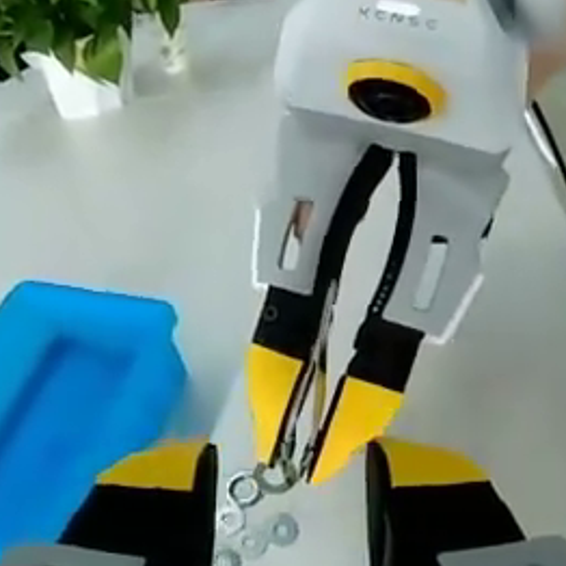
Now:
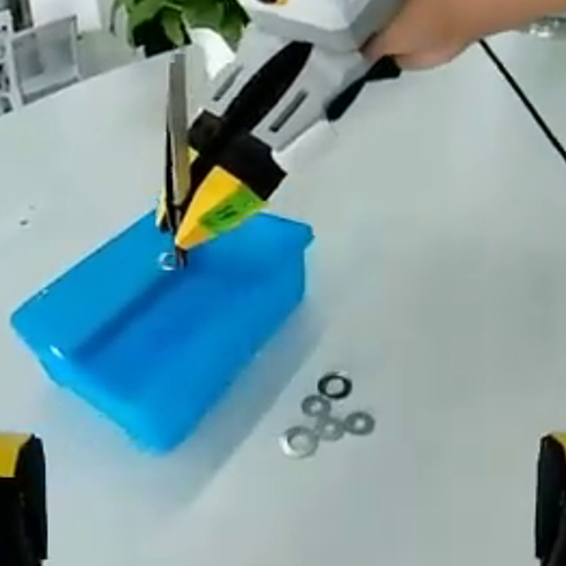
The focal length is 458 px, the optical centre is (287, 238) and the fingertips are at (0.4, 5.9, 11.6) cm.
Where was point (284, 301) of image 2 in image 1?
[160, 400]
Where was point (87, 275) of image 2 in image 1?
out of view
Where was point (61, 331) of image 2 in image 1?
out of view
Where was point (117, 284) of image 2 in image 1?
out of view
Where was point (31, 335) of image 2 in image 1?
out of view
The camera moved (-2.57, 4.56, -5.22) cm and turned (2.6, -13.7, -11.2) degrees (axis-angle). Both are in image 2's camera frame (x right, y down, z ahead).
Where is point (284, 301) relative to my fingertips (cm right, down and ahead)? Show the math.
Same point in image 1: (160, 400)
Lens distortion: large, but it mostly cancels out here
Without the rotation = (160, 400) rotated by (-2.6, 13.7, 11.2) degrees = (241, 399)
Disparity in y = 399 − 301 = 98 px
Pixels from centre = 399 − 238 = 161 px
Depth = (focal length × move down − pixels from centre × move ahead) / disparity = (458 × 4.56 − 161 × (-5.22)) / 98 = (2088.48 − (-840.42)) / 98 = 2928.9 / 98 = 29.9 cm
Right of the camera = (x − centre x) × depth / focal length = (284 − 287) × 29.9 / 458 = -0.2 cm
Down from the camera = (y − centre y) × depth / focal length = (301 − 238) × 29.9 / 458 = 4.1 cm
Offset = (right, down, depth) − fingertips = (-0.2, 4.1, 29.9) − (0.4, 5.9, 11.6) = (-0.6, -1.8, 18.3) cm
Would closing now pinch that exact spot? no
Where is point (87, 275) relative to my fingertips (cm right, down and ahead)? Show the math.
Same point in image 1: out of view, so can't triangulate
Depth ≈ 28.1 cm
Right of the camera ≈ -13.2 cm
Down from the camera ≈ 2.4 cm
Offset = (right, down, depth) − fingertips = (-13.2, 2.4, 28.1) − (0.4, 5.9, 11.6) = (-13.6, -3.5, 16.5) cm
Would closing now pinch that exact spot? no
